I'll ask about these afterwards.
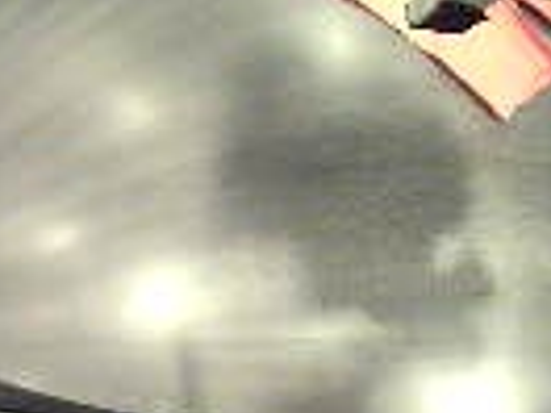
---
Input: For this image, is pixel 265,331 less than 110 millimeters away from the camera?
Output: No
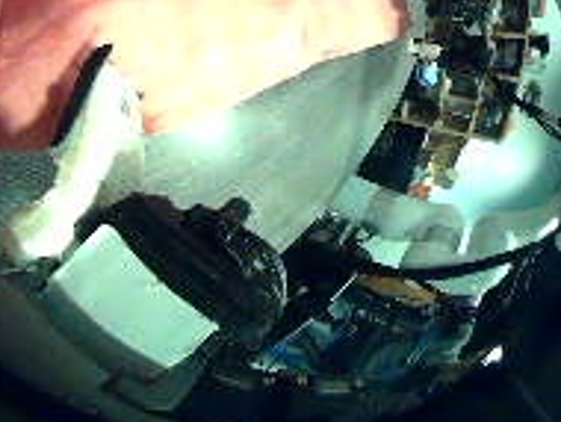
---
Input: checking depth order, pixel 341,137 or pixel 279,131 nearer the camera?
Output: Pixel 279,131
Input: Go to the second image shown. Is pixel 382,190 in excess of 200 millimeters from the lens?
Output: Yes
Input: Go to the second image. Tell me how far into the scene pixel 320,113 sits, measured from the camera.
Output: 223 millimeters
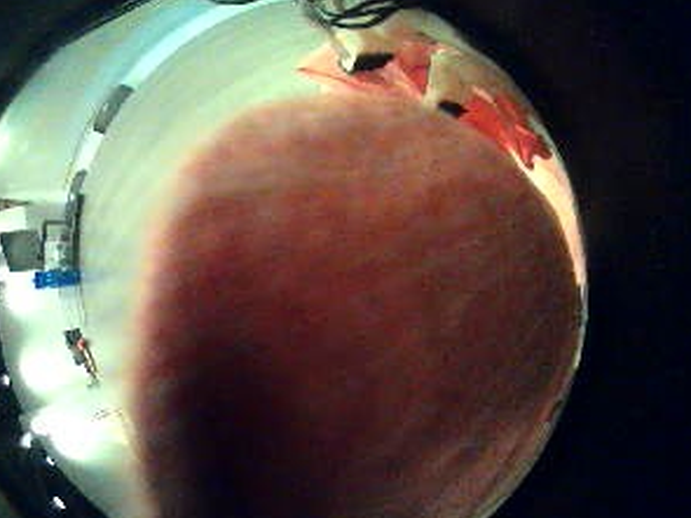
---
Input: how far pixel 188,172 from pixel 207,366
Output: 192 millimeters
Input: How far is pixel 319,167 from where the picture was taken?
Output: 108 millimeters
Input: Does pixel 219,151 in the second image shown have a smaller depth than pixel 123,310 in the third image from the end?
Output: Yes
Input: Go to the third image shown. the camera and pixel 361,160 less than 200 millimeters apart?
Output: Yes
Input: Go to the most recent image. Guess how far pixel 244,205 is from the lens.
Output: 110 millimeters
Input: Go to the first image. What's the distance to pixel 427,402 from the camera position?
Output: 239 millimeters
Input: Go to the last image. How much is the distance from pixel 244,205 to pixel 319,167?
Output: 58 millimeters
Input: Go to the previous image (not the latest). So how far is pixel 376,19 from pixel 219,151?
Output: 231 millimeters
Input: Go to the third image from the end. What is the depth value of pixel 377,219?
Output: 273 millimeters
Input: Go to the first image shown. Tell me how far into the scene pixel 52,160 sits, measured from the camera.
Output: 356 millimeters
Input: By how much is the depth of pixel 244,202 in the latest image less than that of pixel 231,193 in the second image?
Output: 83 millimeters
